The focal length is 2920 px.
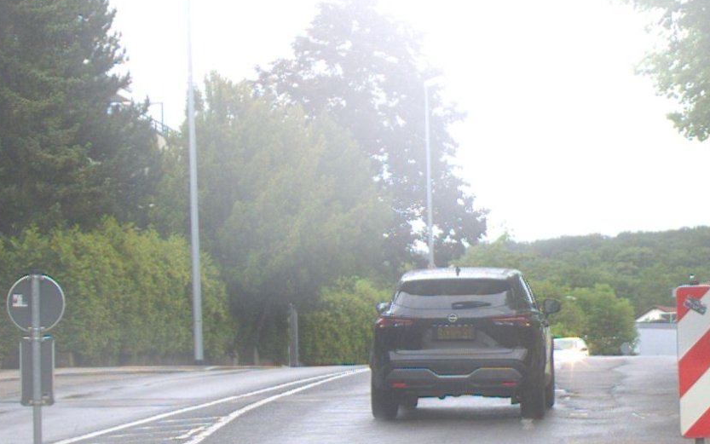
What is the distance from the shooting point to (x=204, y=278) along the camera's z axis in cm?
7420

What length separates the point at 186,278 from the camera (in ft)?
236

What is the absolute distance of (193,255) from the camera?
7402 cm

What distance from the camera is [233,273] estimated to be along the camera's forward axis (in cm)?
7864

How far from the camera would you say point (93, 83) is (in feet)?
216

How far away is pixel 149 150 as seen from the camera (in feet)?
255

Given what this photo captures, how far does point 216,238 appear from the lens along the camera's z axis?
79.8m
